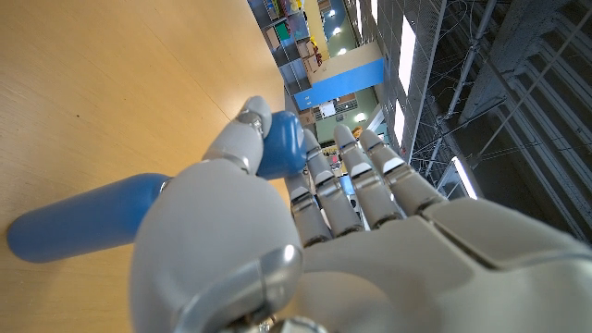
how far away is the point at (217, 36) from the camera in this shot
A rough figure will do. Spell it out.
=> Seventy-nine centimetres
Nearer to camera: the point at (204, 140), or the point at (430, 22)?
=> The point at (204, 140)
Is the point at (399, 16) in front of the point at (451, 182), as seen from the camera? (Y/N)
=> Y
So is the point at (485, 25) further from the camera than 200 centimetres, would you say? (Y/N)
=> Y
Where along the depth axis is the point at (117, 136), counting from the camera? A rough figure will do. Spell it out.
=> Thirty-seven centimetres
